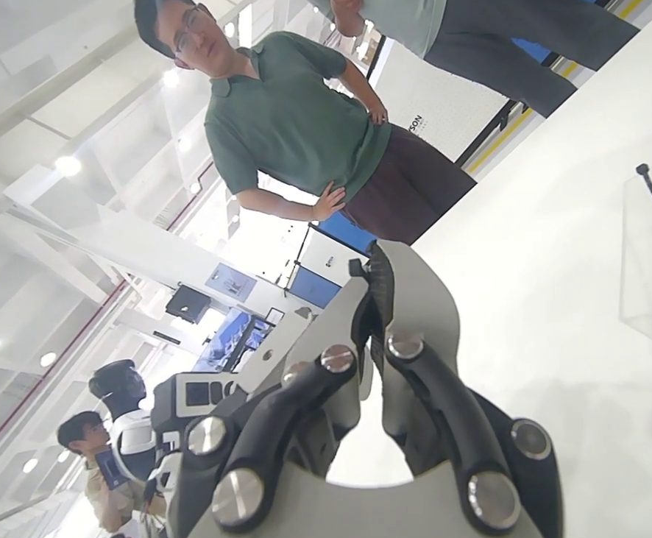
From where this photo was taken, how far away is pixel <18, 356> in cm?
415 cm.

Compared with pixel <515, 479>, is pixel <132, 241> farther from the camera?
Yes.

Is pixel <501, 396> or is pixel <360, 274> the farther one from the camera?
Pixel <501, 396>.

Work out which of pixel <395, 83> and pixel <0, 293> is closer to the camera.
Pixel <395, 83>.

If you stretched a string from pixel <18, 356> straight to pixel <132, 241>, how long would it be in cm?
197 cm.

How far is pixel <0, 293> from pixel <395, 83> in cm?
413 cm.

